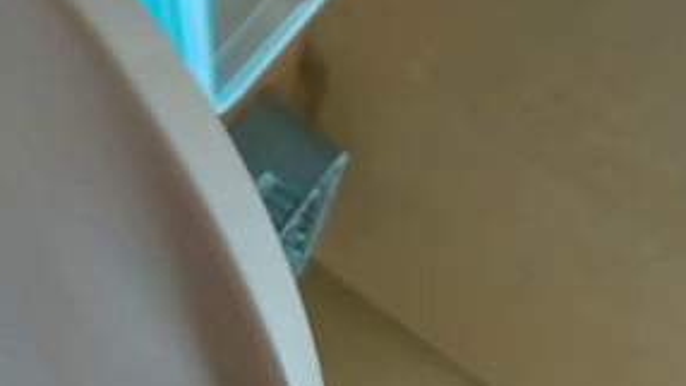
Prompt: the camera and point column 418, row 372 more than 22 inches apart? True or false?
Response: true

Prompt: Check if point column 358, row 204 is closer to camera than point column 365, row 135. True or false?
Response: false

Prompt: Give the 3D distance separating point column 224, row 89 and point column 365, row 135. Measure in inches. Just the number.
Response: 23.8

